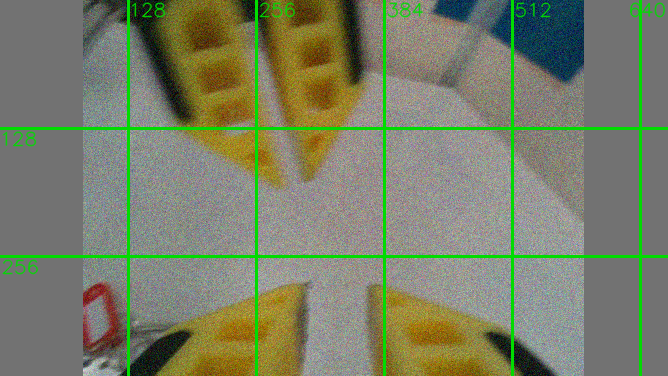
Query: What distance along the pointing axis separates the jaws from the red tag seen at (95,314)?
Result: Roughly 7 cm.
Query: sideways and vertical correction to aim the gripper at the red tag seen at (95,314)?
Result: That's 16 cm to the left and 9 cm down.
